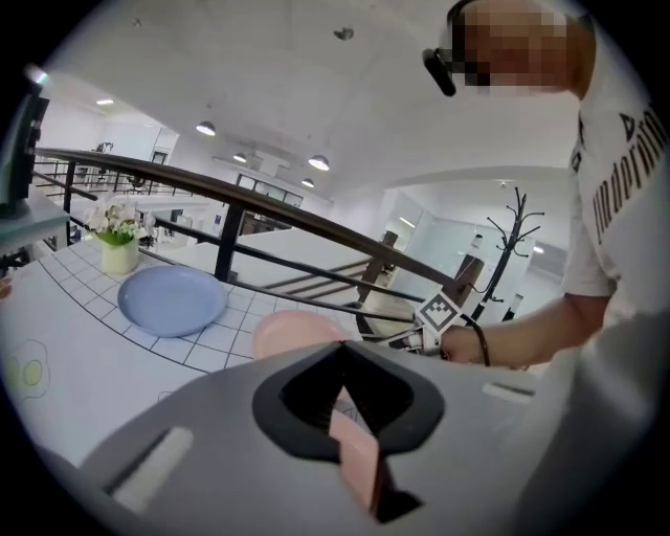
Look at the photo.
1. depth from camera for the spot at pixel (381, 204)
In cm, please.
320.3 cm
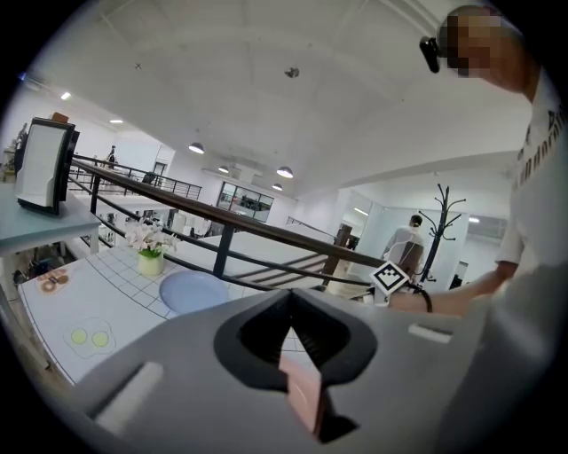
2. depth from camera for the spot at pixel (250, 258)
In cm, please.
78.3 cm
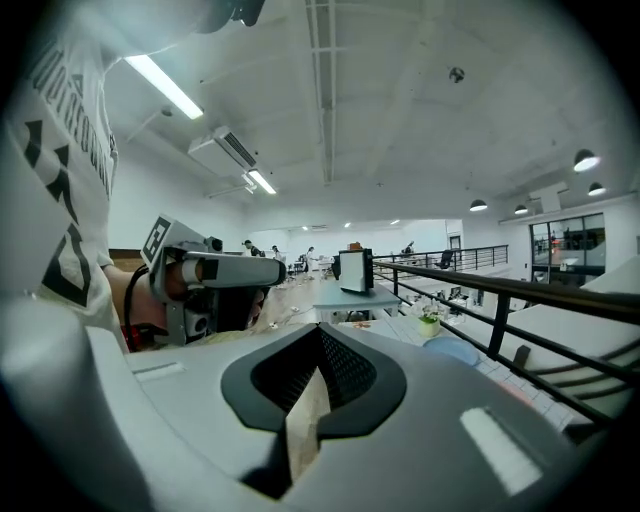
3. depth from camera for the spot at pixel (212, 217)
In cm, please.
330.1 cm
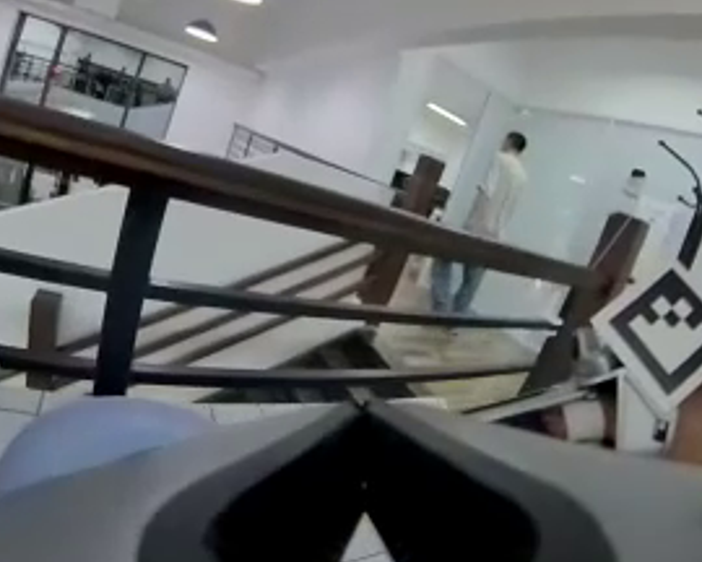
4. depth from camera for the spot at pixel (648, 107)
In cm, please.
276.4 cm
